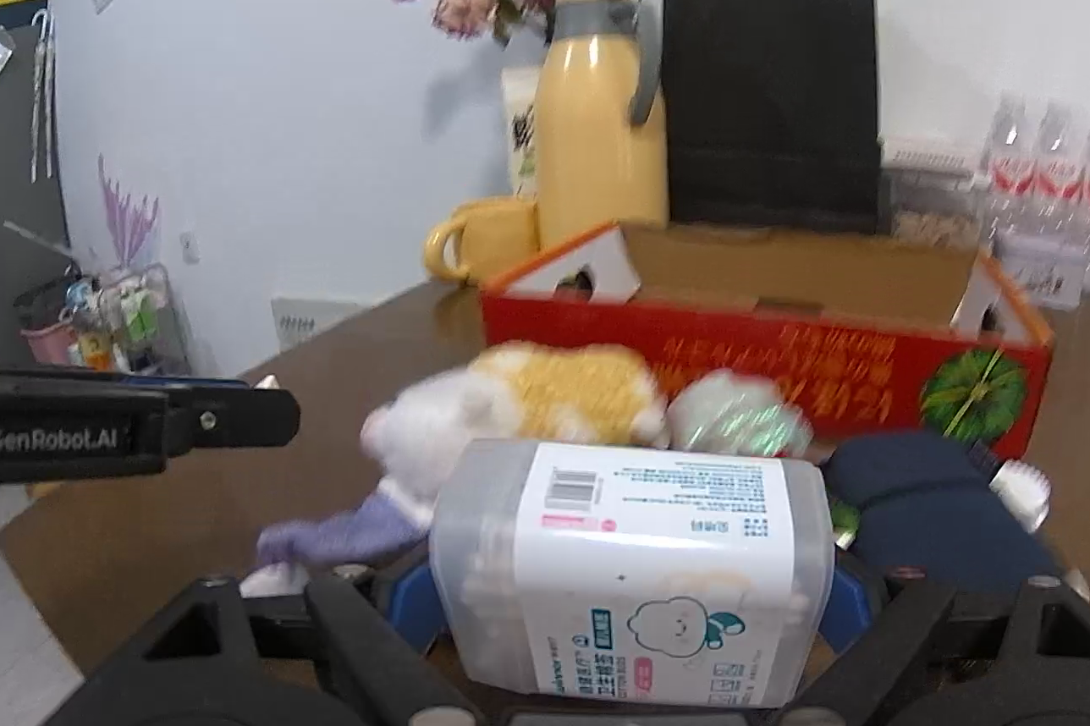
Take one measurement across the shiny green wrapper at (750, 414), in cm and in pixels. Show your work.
Actual size ≈ 6.0 cm
Opposite edges: (668, 408), (805, 418)
Size in the image = √((805 - 668)² + (418 - 408)²) = 137 px
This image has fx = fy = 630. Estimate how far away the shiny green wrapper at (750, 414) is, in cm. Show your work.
Depth = focal length × actual size / size in the image = 630 × 6.0 / 137 = 27.6 cm
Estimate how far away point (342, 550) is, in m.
0.227
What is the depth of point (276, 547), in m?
0.211
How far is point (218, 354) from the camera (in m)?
1.451
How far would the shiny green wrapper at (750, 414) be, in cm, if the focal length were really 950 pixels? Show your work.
Depth = focal length × actual size / size in the image = 950 × 6.0 / 137 = 41.6 cm
